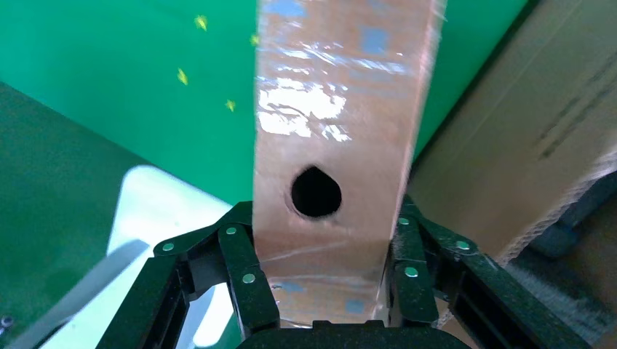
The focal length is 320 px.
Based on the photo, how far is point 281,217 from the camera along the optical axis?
0.113 metres

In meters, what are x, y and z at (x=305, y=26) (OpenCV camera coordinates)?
(-0.001, -0.043, 0.090)

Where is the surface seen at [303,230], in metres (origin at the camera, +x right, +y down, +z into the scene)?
(-0.002, 0.019, 0.114)

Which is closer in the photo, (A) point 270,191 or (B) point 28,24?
(A) point 270,191

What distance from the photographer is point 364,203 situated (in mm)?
108

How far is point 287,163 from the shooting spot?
0.343 ft

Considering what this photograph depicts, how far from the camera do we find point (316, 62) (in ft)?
0.306

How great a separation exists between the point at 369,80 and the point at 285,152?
0.112 feet

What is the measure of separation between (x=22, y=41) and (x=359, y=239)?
47.2 cm

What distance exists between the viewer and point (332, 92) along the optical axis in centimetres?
9.6

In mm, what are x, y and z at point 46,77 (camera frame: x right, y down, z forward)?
(-322, -123, 383)

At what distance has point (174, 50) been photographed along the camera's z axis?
0.339 m

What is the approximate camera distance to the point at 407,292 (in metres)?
0.087

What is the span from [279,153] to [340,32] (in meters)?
0.041

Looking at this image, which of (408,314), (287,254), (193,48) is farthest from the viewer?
(193,48)

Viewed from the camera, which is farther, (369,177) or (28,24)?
(28,24)

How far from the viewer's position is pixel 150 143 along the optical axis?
39.6 cm

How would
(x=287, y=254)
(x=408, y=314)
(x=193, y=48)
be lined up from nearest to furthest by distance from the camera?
1. (x=408, y=314)
2. (x=287, y=254)
3. (x=193, y=48)

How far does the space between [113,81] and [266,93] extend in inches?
14.11

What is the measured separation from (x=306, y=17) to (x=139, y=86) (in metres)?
0.344

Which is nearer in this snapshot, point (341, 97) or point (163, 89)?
point (341, 97)

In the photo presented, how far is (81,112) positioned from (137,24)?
5.71 inches

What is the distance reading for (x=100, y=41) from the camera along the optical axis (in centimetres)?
35.0
